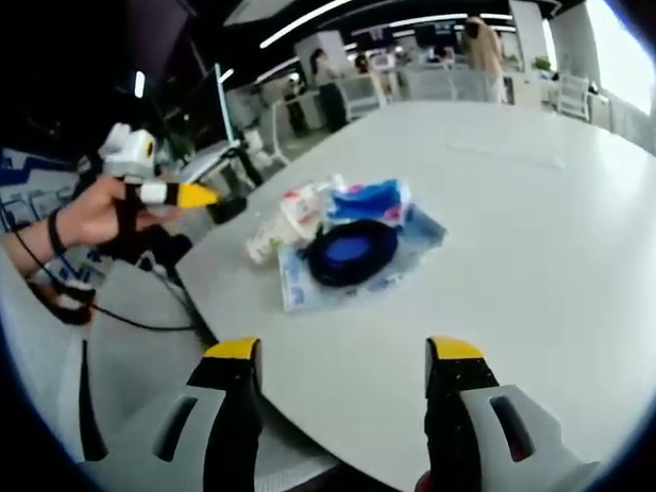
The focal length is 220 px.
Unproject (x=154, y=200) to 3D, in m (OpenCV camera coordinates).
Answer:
(-0.199, -0.050, 0.198)

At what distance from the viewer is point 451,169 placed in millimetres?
367

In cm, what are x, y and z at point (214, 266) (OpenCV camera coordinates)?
(-22.2, 4.0, 40.0)

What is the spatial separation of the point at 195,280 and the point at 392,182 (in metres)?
0.400

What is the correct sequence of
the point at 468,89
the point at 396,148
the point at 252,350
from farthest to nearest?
1. the point at 468,89
2. the point at 396,148
3. the point at 252,350

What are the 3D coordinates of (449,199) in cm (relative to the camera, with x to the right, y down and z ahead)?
(18.9, -7.2, 31.1)

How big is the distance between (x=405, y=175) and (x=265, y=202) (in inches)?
12.64

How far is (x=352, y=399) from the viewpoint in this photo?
0.554 ft

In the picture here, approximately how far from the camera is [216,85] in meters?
0.424

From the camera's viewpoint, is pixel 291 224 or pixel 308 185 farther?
pixel 308 185

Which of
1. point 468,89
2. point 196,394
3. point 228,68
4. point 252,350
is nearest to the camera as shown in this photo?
point 196,394

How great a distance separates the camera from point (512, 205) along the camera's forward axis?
9.85 inches

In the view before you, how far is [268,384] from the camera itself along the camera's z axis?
20.3cm

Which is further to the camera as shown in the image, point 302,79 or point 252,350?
point 302,79

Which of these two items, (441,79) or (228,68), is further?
(228,68)

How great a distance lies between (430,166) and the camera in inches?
15.65

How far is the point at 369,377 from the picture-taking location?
0.588ft

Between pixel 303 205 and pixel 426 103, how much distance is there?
85.4 cm

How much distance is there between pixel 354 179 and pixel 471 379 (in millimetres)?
436

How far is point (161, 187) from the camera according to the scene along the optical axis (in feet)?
0.655

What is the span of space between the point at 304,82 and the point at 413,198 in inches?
172.34

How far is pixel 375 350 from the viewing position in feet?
0.647

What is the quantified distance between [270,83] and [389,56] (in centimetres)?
246.9
